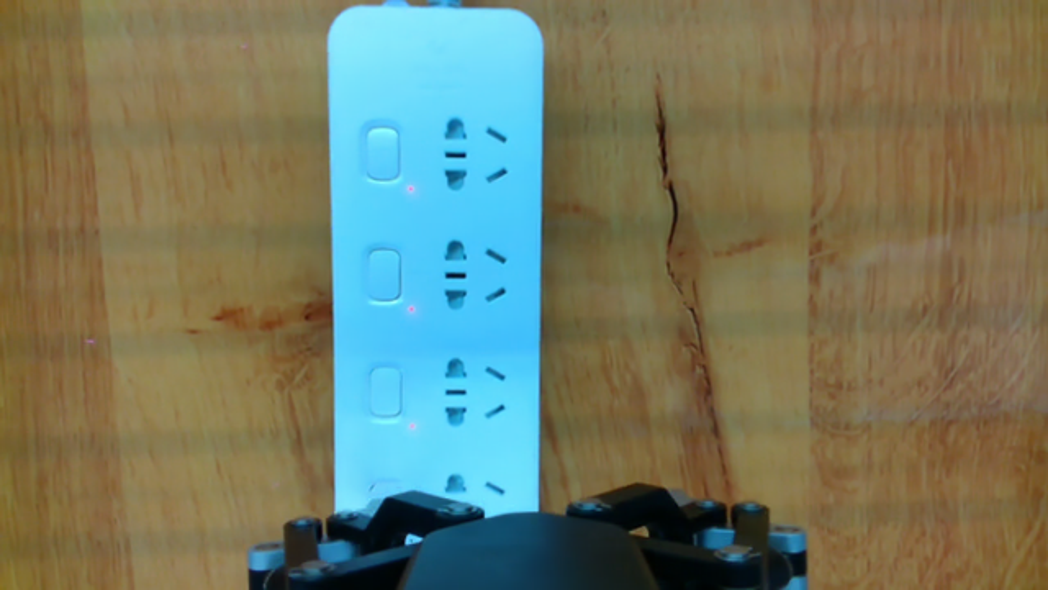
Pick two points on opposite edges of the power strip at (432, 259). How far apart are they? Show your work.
True size ≈ 7.3 cm
Endpoints: (333, 259), (539, 259)
Size in pixels = 539 - 333 = 206 px
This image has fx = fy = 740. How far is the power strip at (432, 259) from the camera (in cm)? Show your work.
Depth = focal length * true size / size in pixels = 740 * 7.3 / 206 = 26.2 cm
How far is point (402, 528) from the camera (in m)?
0.16
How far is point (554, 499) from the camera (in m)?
0.30
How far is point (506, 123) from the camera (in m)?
0.26
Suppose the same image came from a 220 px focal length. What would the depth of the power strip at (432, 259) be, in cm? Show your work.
Depth = focal length * true size / size in pixels = 220 * 7.3 / 206 = 7.8 cm
